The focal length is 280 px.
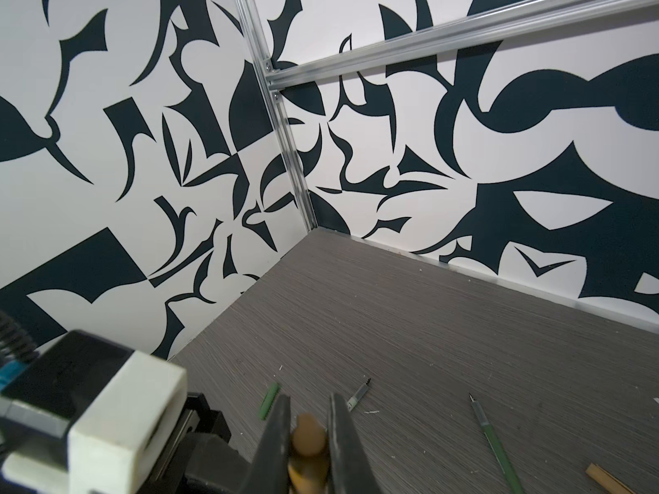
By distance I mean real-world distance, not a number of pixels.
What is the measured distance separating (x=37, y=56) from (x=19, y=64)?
0.087 feet

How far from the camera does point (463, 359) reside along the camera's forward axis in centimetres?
47.0

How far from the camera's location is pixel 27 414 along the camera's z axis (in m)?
0.072

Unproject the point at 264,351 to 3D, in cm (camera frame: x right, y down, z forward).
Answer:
(-13.9, 20.5, 56.7)

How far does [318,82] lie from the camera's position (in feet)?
2.034

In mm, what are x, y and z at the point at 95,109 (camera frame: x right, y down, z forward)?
(-421, -232, 467)

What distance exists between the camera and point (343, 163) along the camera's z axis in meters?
0.709

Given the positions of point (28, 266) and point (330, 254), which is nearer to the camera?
point (28, 266)

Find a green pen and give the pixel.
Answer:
[495, 445]

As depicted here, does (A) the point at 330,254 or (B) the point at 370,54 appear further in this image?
(A) the point at 330,254

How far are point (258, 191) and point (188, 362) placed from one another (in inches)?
17.12

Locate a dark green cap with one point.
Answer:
[269,401]

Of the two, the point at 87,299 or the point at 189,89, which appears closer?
the point at 87,299

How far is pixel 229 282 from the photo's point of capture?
760 mm

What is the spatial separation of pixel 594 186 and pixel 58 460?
0.597 m

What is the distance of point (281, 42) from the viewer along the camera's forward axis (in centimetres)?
62.4

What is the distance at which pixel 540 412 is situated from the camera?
1.297 feet

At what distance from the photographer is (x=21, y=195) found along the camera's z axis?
42.0 centimetres

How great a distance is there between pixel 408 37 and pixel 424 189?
0.867ft
